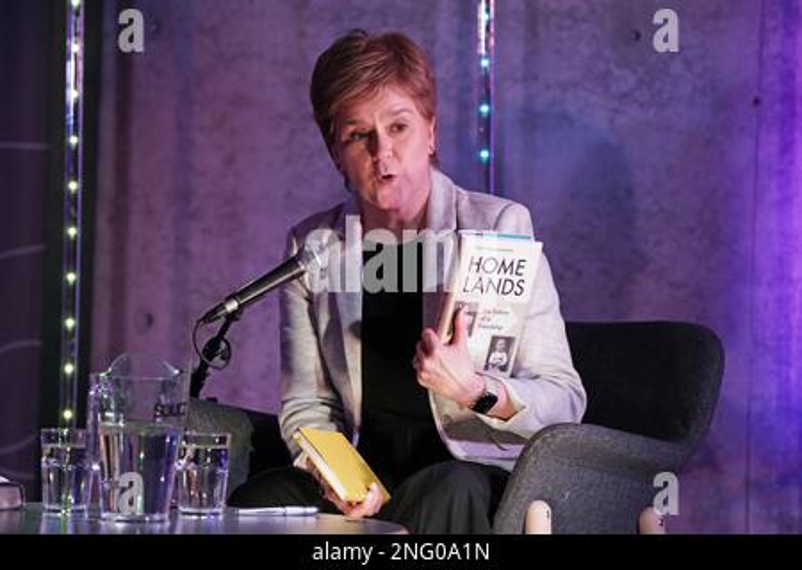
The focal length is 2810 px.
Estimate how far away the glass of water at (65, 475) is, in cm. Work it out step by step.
Opposite edges: (65, 427), (65, 512)
Real size parallel to the image plane ≈ 14.9 cm
Size in the image = 512 - 427 = 85 px
Depth = focal length · real size / size in the image = 2810 · 14.9 / 85 = 492.6 cm
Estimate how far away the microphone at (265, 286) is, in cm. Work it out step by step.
Opposite edges: (202, 324), (320, 250)
Real size parallel to the image plane ≈ 29.8 cm
Size in the image = √((320 - 202)² + (324 - 250)²) = 139 px
Depth = focal length · real size / size in the image = 2810 · 29.8 / 139 = 602.4 cm
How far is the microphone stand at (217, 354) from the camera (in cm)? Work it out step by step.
Opposite edges: (239, 311), (189, 397)
Real size parallel to the image plane ≈ 23.3 cm
Size in the image = √((239 - 189)² + (397 - 311)²) = 99 px
Depth = focal length · real size / size in the image = 2810 · 23.3 / 99 = 661.3 cm
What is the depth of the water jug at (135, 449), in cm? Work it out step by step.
Opposite edges: (141, 355), (138, 522)
Real size parallel to the image plane ≈ 27.5 cm
Size in the image = √((141 - 138)² + (522 - 355)²) = 167 px
Depth = focal length · real size / size in the image = 2810 · 27.5 / 167 = 462.7 cm
